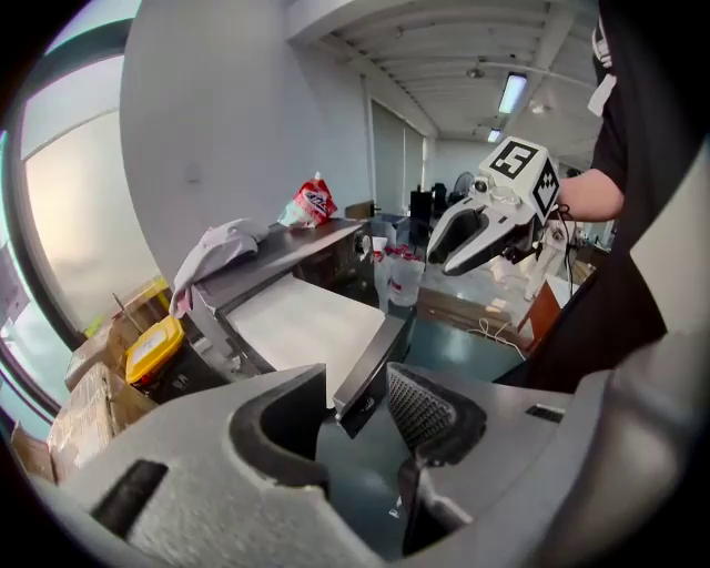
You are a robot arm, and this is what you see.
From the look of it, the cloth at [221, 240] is 0.37 m from the camera.
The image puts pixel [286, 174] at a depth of 1.12 m.
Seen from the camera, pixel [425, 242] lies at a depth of 2.46 m.
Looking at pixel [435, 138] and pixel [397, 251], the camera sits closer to pixel [397, 251].
